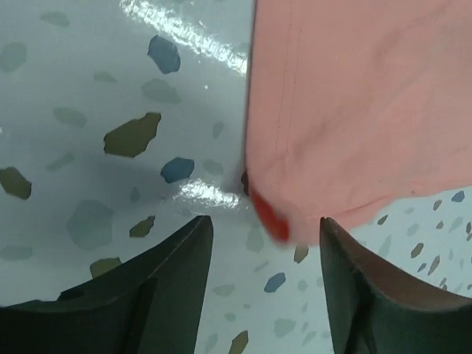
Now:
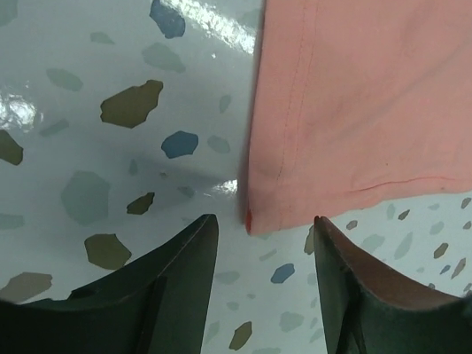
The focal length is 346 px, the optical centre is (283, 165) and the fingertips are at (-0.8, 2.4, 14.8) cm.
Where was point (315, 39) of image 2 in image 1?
[298, 69]
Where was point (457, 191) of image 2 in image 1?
[428, 194]
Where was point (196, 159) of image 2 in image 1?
[192, 182]
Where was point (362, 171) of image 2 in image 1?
[346, 183]
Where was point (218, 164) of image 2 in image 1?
[213, 186]
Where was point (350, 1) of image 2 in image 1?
[327, 33]
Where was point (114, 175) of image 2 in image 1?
[117, 202]
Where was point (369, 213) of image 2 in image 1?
[353, 220]
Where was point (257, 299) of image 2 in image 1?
[252, 309]
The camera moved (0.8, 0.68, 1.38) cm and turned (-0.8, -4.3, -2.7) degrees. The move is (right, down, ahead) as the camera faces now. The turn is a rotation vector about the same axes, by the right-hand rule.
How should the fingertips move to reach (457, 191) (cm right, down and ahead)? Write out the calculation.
Same point in image 1: (428, 194)
Lens distortion: small
Without the rotation = (428, 194) rotated by (0.8, 4.3, 2.7) degrees = (458, 198)
Shift in y = 198 - 191 = 7 px, too small to triangulate
Estimated depth ≈ 25.2 cm
Right of the camera = (x - centre x) · depth / focal length = (457 - 283) · 25.2 / 346 = 12.7 cm
Down from the camera = (y - centre y) · depth / focal length = (191 - 165) · 25.2 / 346 = 1.9 cm
From the fingertips = (right, down, depth) - fingertips = (12.7, 1.9, 25.2) - (-0.8, 2.4, 14.8) = (13.5, -0.5, 10.4) cm
Is that point where the fingertips would close? no
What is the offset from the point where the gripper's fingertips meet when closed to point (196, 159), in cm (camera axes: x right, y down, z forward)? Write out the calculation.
Same point in image 1: (192, 182)
Lens distortion: small
Without the rotation = (192, 182) rotated by (0.8, 4.3, 2.7) degrees = (219, 173)
Shift in x = 219 - 196 = 23 px
Pixels from centre = 219 - 283 = -64 px
Depth = (focal length · move right - pixels from centre · move ahead) / shift = (346 · 0.8 - (-64) · 1.38) / 23 = (276.8 - (-88.32)) / 23 = 365.12 / 23 = 15.9 cm
Right of the camera = (x - centre x) · depth / focal length = (196 - 283) · 15.9 / 346 = -4.0 cm
Down from the camera = (y - centre y) · depth / focal length = (159 - 165) · 15.9 / 346 = -0.3 cm
From the fingertips = (right, down, depth) - fingertips = (-4.0, -0.3, 15.9) - (-0.8, 2.4, 14.8) = (-3.2, -2.7, 1.1) cm
Is that point where the fingertips would close? no
